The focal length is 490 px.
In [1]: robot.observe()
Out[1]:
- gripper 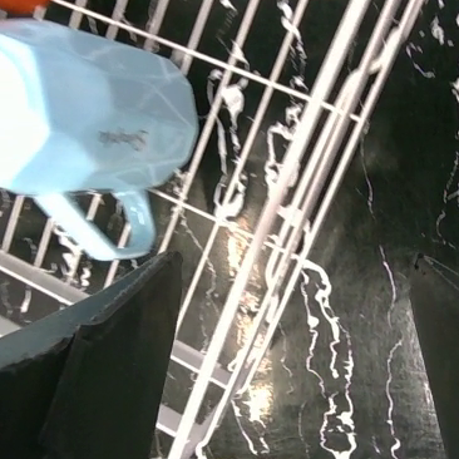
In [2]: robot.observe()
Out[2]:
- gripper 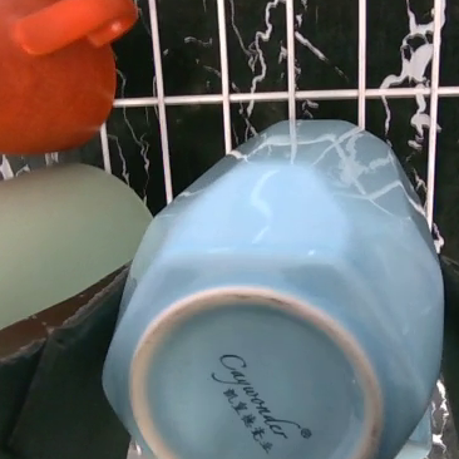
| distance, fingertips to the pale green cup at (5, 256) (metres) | 0.08 |
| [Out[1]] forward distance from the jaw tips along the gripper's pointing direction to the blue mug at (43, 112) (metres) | 0.06 |
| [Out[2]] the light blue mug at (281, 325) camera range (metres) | 0.08 |
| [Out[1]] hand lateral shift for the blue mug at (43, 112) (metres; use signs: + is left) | +0.09 |
